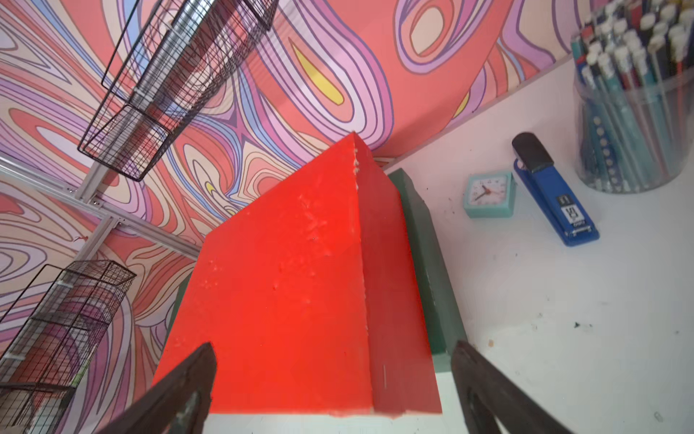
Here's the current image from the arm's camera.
### Compute the depth of the blue stapler at pixel 552,192 in camera coordinates.
0.308 metres.

### What is the depth value of pixel 208,27?
0.409 metres.

### Depth-wise, pixel 401,89 or pixel 559,225: which comes first?
Pixel 559,225.

### Say which is nearer to the lens: pixel 600,283 or pixel 400,32.
Pixel 600,283.

### Could you figure out which of pixel 181,343 and pixel 238,348 is farther away?
Pixel 181,343.

### Quick check: how far is pixel 400,32 from the blue stapler at pixel 552,192?
0.335 metres.

